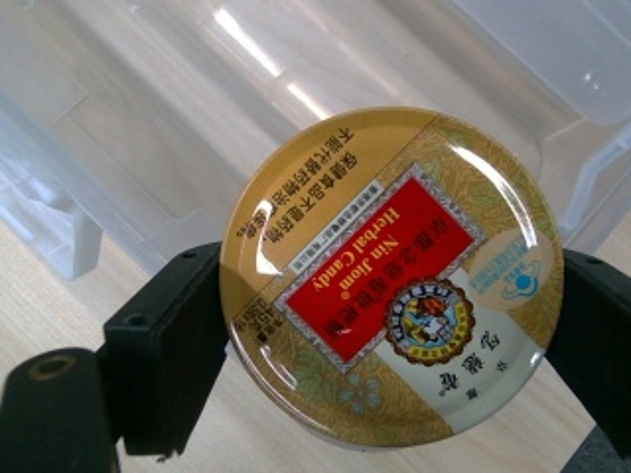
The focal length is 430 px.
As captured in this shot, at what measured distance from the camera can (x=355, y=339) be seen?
82mm

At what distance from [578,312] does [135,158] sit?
0.732ft

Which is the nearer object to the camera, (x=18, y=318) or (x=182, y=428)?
(x=182, y=428)

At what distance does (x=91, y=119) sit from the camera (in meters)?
0.240

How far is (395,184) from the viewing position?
0.266ft

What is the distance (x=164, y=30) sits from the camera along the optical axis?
0.248 m

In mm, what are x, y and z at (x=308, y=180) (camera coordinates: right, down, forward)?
(-1, -11, 83)

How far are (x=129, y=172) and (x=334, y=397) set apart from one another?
196mm

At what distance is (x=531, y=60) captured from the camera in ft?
0.803

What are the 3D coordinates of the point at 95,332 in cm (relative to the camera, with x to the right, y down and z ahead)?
(-11.1, 4.9, 22.3)

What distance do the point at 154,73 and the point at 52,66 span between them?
0.056m

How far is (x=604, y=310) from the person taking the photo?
0.239 ft

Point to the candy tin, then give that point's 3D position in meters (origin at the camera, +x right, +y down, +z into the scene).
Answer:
(393,276), at (0.015, 0.008, 0.081)

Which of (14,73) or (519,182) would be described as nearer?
(519,182)

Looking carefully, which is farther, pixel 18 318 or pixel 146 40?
pixel 146 40

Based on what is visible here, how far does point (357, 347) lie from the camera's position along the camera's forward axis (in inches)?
3.22

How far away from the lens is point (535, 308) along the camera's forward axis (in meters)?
0.080

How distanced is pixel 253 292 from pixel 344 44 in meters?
0.205
